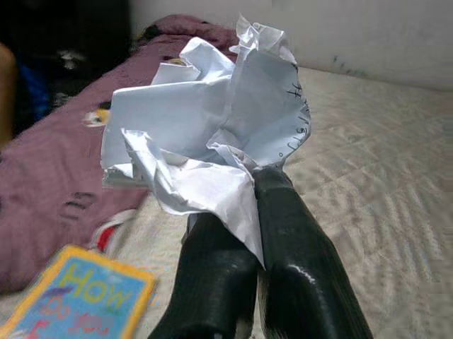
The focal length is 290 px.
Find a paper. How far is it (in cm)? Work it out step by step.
Position in the image: (187, 135)
Edges: (116, 91), (289, 153)
Span in the image = sqrt((289 - 116)^2 + (153 - 91)^2) = 184 px
True span: about 6.2 cm
Distance from the camera = focal length * true span / span in the image = 290 * 6.2 / 184 = 9.8 cm
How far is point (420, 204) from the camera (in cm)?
66.5
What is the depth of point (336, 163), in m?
0.76
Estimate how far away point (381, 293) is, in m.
0.48
